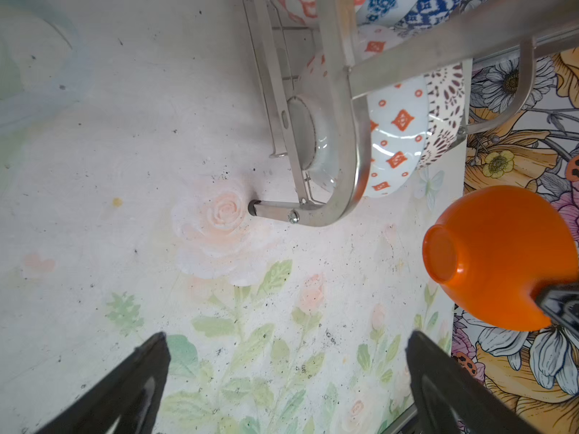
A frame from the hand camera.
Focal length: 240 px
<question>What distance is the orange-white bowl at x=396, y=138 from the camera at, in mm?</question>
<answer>It's 140 millimeters away.</answer>
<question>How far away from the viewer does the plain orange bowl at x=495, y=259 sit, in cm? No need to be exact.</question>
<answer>Its depth is about 18 centimeters.</answer>
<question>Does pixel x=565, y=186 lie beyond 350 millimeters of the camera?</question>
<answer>yes</answer>
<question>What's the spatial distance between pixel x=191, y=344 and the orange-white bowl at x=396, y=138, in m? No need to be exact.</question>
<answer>I'd say 0.24 meters.</answer>
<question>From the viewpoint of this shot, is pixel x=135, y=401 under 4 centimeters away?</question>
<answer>no</answer>
